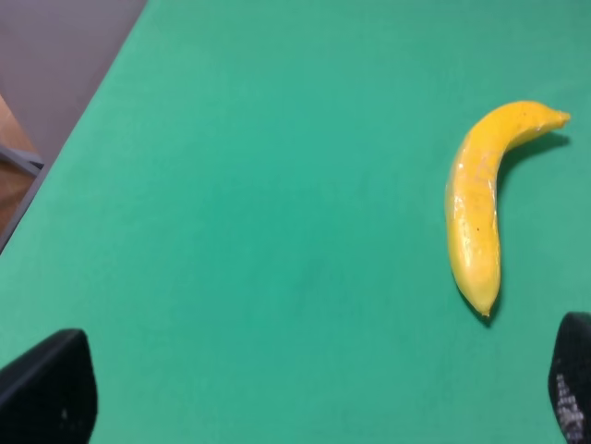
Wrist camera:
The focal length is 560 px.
Input: Out of the point at (64, 396) and the point at (550, 325), which one is the farther away?
Output: point at (550, 325)
Input: Give me the difference in range between the point at (398, 85) and the point at (527, 412), the first being farther. I need it in metres. Digits only.
Output: 0.147
Input: How far away from the viewer does the point at (64, 256) sit? I need it in metres. Digits only.
Output: 0.392
Input: Does the camera see the point at (46, 144) at a greater distance than the point at (14, 203)? Yes or no?
Output: no
Input: Could you work out the distance between the point at (14, 203) and the point at (527, 412)? I need it in metres. Digits only.
Output: 1.154
